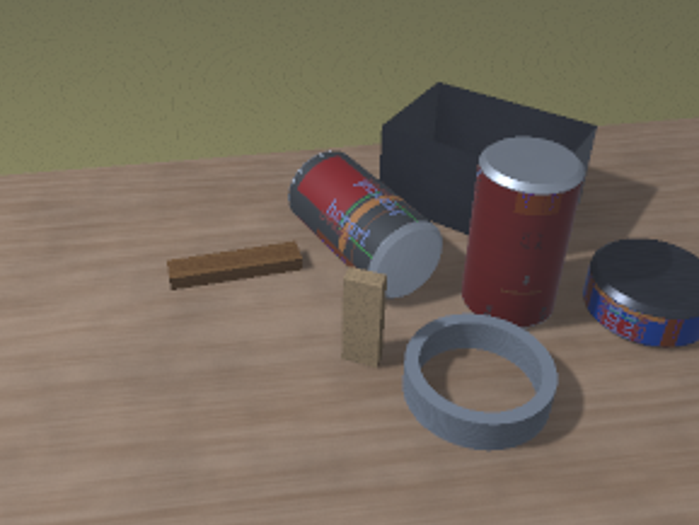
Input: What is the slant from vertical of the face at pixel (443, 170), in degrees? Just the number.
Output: 0
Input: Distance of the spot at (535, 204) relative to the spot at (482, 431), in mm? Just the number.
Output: 142
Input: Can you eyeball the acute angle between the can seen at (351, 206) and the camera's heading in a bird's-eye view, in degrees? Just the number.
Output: 34
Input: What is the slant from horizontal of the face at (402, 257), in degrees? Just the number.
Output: 90
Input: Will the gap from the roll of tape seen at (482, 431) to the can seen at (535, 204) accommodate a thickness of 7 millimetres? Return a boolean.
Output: true
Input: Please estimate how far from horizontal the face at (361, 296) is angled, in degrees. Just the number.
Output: 89
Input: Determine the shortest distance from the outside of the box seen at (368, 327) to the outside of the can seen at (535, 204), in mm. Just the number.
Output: 77
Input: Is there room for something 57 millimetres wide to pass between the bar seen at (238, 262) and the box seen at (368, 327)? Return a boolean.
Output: true
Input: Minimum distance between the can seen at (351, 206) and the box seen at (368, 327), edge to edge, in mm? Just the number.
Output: 39
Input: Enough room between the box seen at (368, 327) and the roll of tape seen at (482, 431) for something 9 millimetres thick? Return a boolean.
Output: true
